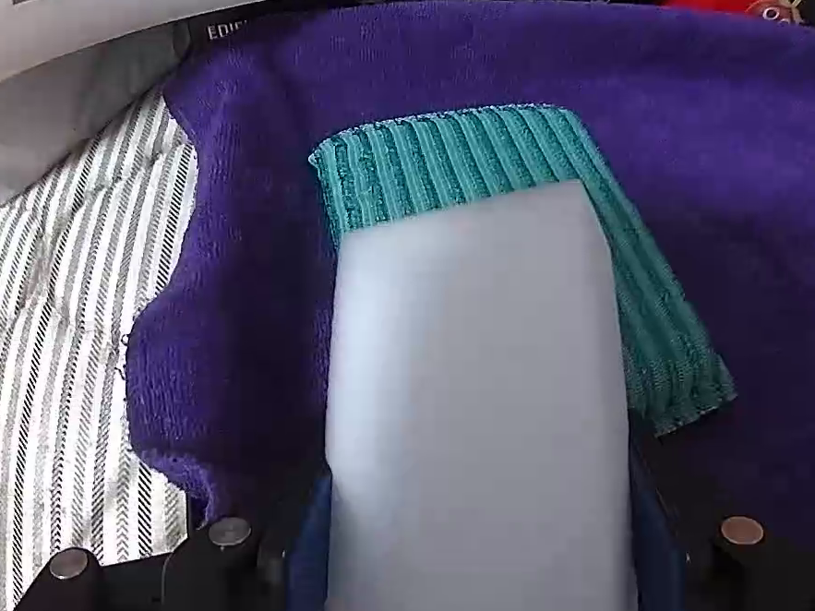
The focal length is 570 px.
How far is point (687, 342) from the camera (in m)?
0.14
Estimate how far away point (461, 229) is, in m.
0.11
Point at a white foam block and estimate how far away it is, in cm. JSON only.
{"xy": [480, 533], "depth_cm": 8.7}
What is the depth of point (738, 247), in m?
0.18
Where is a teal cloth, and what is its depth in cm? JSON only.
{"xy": [382, 172], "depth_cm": 15.7}
